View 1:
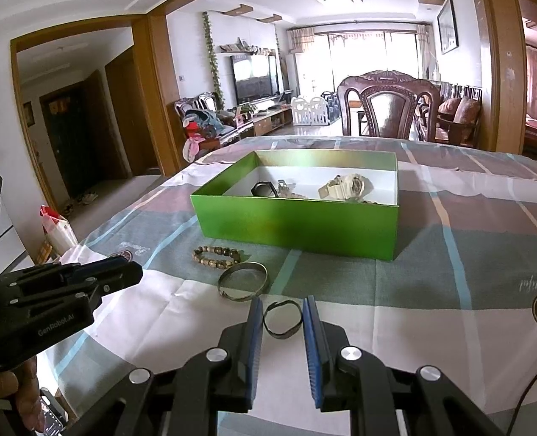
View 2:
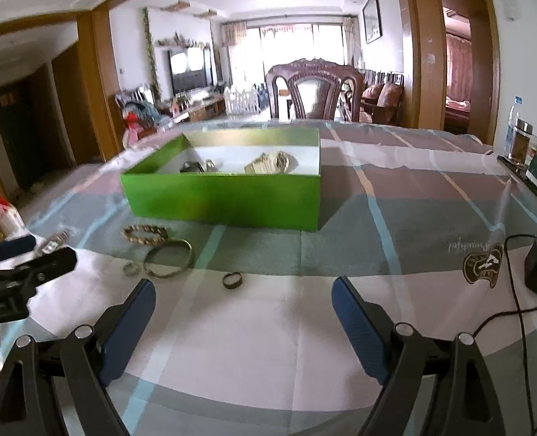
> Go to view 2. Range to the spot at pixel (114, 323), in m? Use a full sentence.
Measured from the camera, the spot at pixel (114, 323) is 0.072 meters away.
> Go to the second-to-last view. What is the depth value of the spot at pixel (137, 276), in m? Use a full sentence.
From where the picture was taken, the spot at pixel (137, 276) is about 0.185 meters away.
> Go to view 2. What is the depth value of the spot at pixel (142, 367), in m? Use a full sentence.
From the lens, the spot at pixel (142, 367) is about 0.155 meters away.
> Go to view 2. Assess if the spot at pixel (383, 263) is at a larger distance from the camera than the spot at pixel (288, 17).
No.
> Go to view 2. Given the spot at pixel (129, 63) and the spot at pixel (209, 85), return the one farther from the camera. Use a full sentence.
Given the spot at pixel (129, 63) and the spot at pixel (209, 85), the farther one from the lens is the spot at pixel (209, 85).
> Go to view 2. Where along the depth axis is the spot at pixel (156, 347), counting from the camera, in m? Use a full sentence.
The scene depth at the spot at pixel (156, 347) is 0.172 meters.
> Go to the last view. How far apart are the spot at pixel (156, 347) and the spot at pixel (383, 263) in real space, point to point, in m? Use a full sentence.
The spot at pixel (383, 263) lies at a distance from the spot at pixel (156, 347) of about 0.237 meters.
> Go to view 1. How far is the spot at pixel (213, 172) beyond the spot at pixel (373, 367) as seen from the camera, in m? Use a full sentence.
From the viewpoint, the spot at pixel (213, 172) is farther than the spot at pixel (373, 367) by approximately 0.605 meters.
